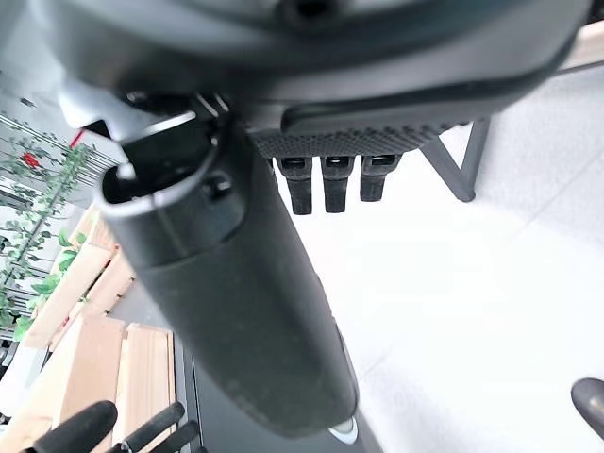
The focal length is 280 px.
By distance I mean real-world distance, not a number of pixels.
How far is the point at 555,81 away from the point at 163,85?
2.723ft

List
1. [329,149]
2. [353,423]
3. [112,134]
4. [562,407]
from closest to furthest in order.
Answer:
[112,134]
[329,149]
[562,407]
[353,423]

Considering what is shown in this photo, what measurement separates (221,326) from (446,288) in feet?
2.09

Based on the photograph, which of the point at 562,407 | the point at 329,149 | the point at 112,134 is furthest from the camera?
the point at 562,407

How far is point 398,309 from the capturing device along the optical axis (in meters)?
0.66

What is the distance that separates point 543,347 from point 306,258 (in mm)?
590

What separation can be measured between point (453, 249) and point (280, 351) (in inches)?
25.39

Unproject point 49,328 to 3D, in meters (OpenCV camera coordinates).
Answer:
(-0.722, 0.273, 0.815)

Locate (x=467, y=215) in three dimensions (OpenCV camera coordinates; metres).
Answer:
(0.369, -0.042, 0.624)

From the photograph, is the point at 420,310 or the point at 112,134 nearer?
the point at 112,134

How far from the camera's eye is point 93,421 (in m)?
0.18

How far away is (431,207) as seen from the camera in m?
0.69

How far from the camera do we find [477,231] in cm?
59.8

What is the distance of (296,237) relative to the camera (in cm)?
7.3

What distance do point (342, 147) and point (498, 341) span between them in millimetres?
592

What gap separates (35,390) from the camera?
42.8 cm

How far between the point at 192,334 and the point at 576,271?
2.079 feet

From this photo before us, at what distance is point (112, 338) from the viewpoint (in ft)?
1.48

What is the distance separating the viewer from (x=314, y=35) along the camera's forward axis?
0.135 feet

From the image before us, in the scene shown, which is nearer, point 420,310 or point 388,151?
point 388,151

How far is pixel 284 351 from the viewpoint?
0.243 ft

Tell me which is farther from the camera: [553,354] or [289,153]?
[553,354]

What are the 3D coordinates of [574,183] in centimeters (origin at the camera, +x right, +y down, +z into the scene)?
(49.8, -9.2, 50.8)
